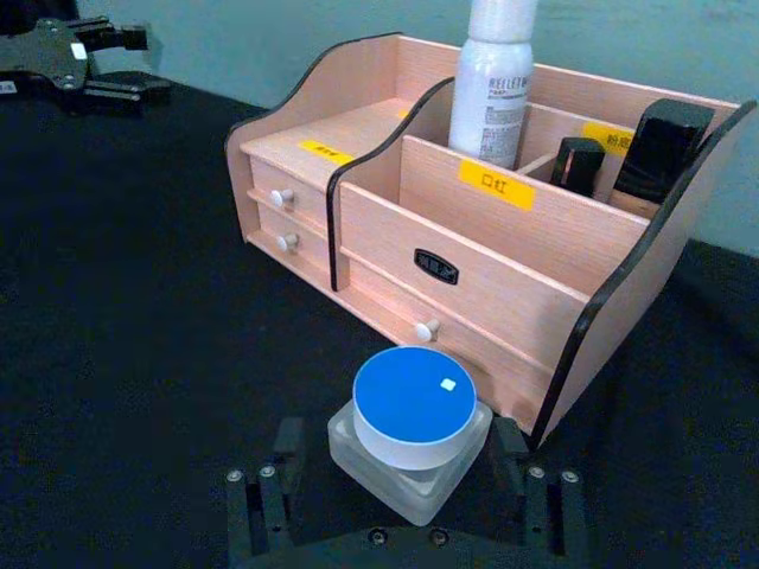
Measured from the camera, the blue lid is 8in away.
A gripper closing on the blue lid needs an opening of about 2in.
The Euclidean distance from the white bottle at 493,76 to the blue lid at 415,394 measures 7in.
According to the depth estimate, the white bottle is 10in from the camera.
